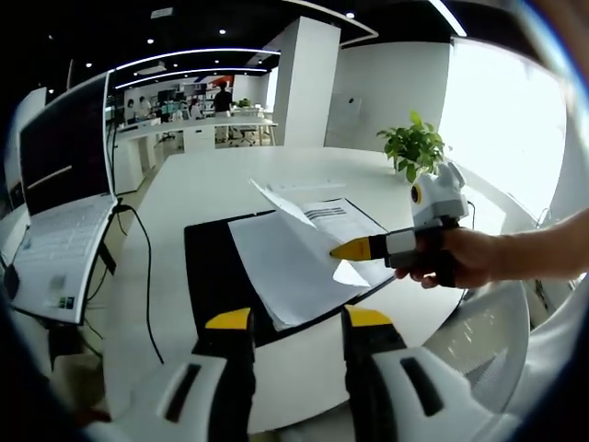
**Let me know whether the surface at (186, 160) is farther from the camera than 0.53 meters. Yes or no?**
Yes.

**Between the surface at (381, 291) and the surface at (300, 116), what's closest to the camera? Use a full sentence.**
Of the surface at (300, 116) and the surface at (381, 291), the one nearer the lens is the surface at (381, 291).

**Tell me the distance between the camera and the surface at (201, 103). (Unit: meters) No need to be exact. Use a full sentence.**
In this image, the depth of the surface at (201, 103) is roughly 3.7 meters.

**Tell me which of the surface at (151, 260) and the surface at (175, 138) is more distant from the lens. Use a full sentence.**
Given the surface at (151, 260) and the surface at (175, 138), the farther one from the lens is the surface at (175, 138).

**Work out how far the surface at (264, 136) is from the camera's viewpoint. (Unit: meters) No need to be exact. Use a full sentence.**
The estimated depth of the surface at (264, 136) from the camera is 3.8 meters.

